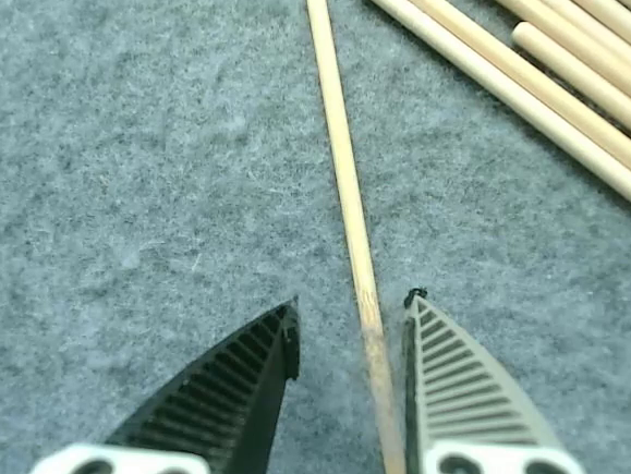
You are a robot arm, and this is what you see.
(1) Estimate the camera's range to the point at 599,279. Give it in centimeters. Number only.
Solution: 12.7
(2) Estimate the camera's range to the point at 625,379. Give it in centimeters. Number only.
Solution: 12.4
(3) Estimate the camera's range to the point at 113,415. Give it in centimeters. Number only.
Solution: 14.3
(4) Estimate the camera's range to the point at 474,402. Give it in centimeters. Number only.
Solution: 8.9
(5) Estimate the camera's range to the point at 198,47. Give it in centimeters. Number only.
Solution: 14.9
(6) Estimate the camera's range to the point at 507,85. Give it in centimeters. Number only.
Solution: 13.0
(7) depth of the point at 280,237
Give it in centimeters. Number only.
Solution: 14.0
